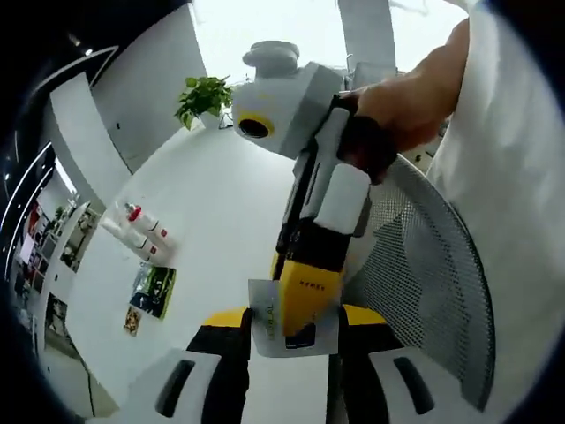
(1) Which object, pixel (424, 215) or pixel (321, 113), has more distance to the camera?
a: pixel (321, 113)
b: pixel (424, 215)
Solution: b
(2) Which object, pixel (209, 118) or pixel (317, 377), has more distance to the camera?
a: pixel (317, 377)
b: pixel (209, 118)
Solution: b
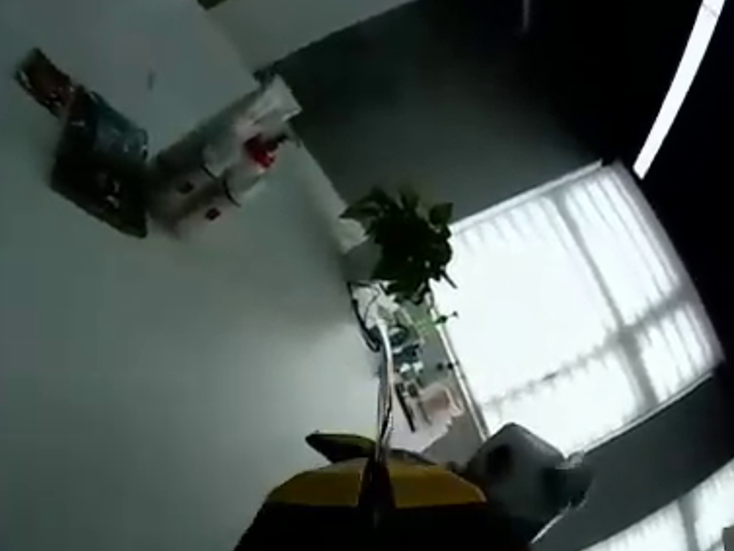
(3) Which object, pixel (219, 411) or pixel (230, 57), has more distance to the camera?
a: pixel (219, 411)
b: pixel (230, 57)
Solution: b
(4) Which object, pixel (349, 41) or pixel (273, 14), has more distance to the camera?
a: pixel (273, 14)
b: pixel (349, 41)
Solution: b
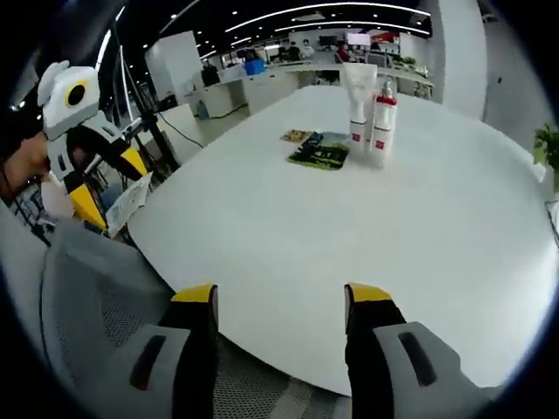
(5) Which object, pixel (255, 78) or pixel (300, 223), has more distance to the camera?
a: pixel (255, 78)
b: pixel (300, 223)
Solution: a
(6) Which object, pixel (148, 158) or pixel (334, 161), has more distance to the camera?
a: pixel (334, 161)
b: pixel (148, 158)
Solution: b
